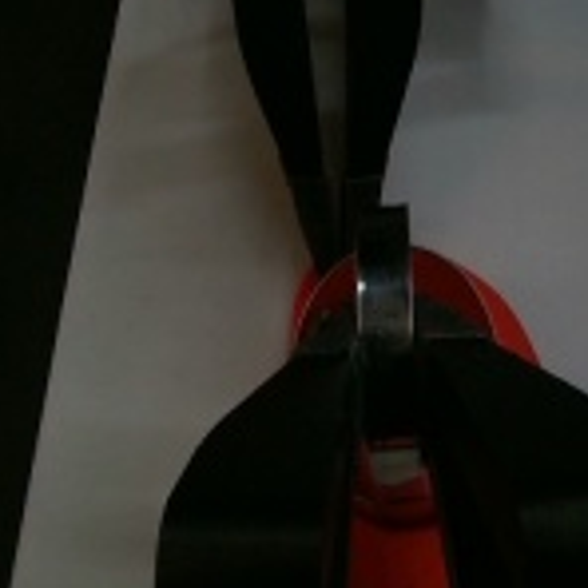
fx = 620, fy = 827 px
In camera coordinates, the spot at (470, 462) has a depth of 9 centimetres.
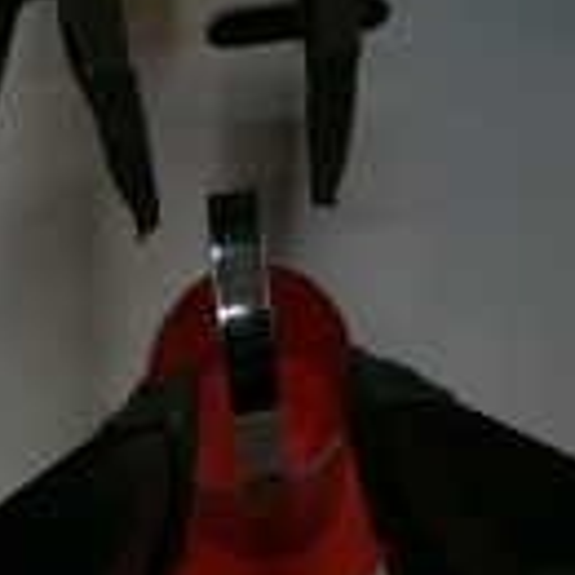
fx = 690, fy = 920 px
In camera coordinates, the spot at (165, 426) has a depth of 11 centimetres.
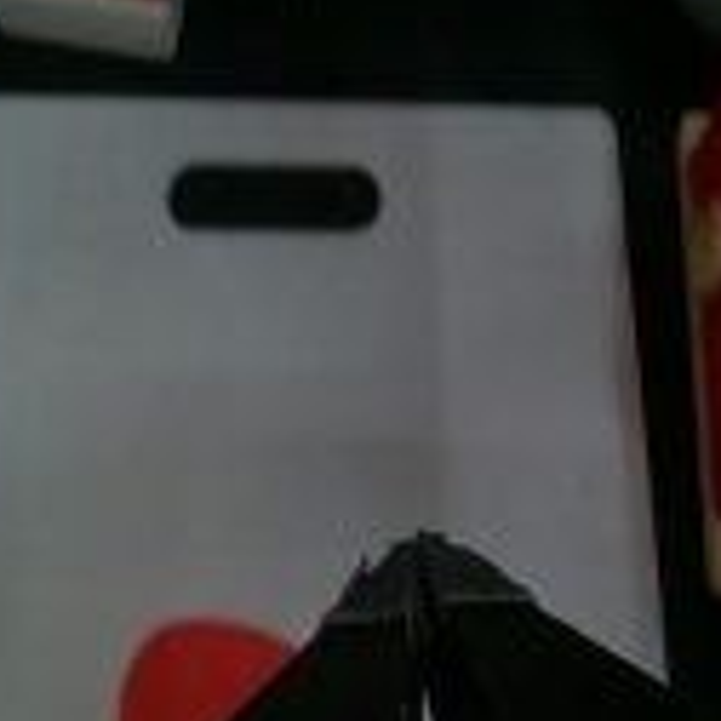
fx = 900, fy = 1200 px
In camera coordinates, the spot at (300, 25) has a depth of 38 centimetres.
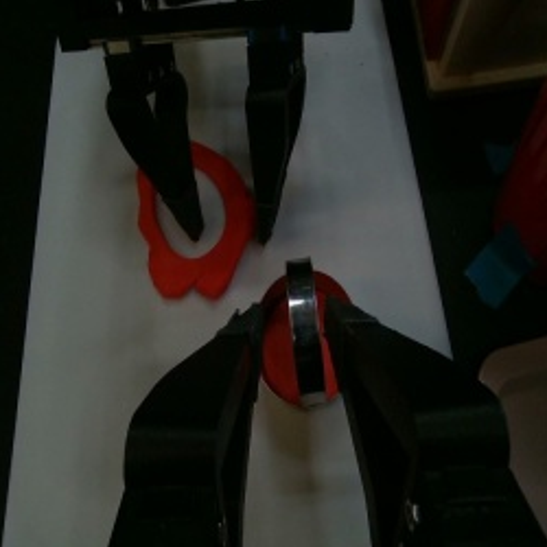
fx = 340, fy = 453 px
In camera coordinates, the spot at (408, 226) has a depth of 22 centimetres.
